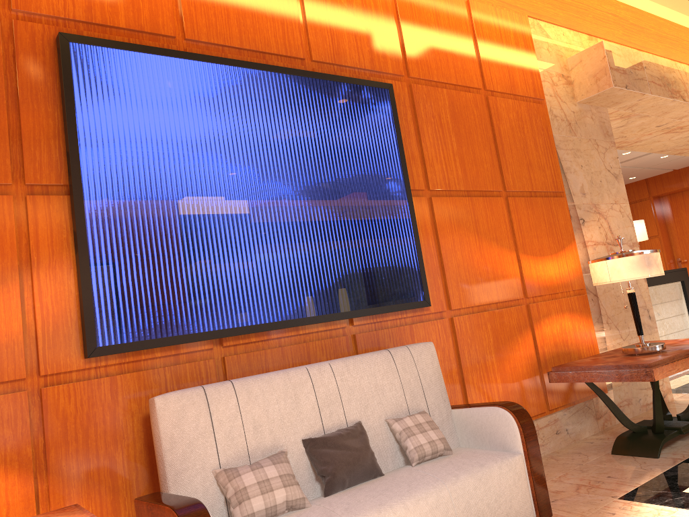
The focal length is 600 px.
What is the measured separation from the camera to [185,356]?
2.78 meters

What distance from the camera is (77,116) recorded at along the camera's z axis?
2.65 m

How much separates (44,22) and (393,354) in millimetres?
2325

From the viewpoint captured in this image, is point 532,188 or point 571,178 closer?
point 532,188

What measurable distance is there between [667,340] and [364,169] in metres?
2.78

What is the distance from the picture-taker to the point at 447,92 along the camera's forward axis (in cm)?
428

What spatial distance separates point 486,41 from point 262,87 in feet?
7.32

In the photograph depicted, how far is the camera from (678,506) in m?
2.87

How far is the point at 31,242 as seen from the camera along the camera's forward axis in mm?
2481

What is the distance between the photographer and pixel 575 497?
3.21 meters

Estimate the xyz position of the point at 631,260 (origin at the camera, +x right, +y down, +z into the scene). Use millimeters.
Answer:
(1864, 170, 3872)

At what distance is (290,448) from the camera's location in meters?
2.63

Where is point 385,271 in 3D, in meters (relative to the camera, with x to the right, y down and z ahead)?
(0.24, 0.22, 3.51)

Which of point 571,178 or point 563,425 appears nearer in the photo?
point 563,425

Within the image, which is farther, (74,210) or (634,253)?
(634,253)

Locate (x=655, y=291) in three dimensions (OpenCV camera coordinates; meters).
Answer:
(4.53, 0.83, 8.67)

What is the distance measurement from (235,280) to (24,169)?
104 centimetres

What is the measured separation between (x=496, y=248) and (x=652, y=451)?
5.24 ft

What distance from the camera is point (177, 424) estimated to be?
95.1 inches

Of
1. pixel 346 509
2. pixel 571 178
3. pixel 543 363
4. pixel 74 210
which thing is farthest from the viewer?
pixel 571 178

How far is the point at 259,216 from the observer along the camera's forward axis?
10.1 ft

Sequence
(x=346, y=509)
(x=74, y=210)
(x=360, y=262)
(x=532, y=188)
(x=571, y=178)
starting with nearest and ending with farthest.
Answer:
(x=346, y=509)
(x=74, y=210)
(x=360, y=262)
(x=532, y=188)
(x=571, y=178)

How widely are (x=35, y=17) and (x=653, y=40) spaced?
630 centimetres
